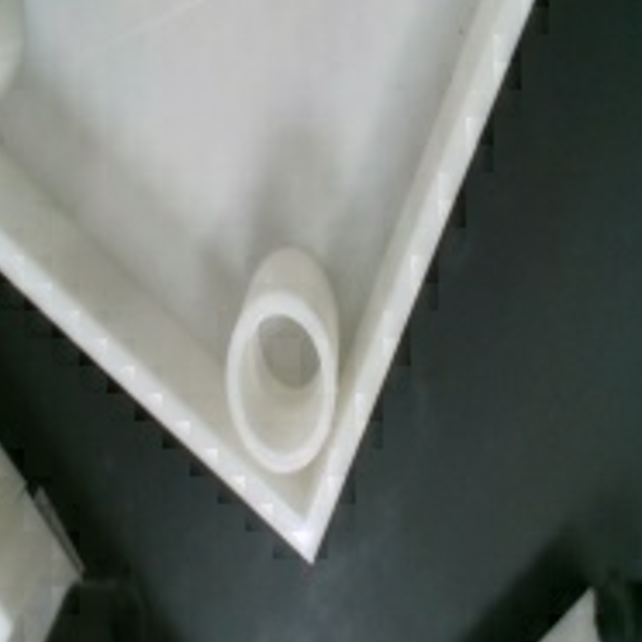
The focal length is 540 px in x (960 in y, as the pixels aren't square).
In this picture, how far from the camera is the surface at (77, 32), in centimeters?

Looks like 16.8 cm.

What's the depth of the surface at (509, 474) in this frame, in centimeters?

It's roughly 18.9 cm from the lens.

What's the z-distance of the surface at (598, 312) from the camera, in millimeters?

Looks like 177 mm.

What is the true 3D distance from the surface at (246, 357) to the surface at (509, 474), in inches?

About 3.8 in apart.

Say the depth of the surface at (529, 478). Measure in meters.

That's 0.189 m.

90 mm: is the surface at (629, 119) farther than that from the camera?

yes

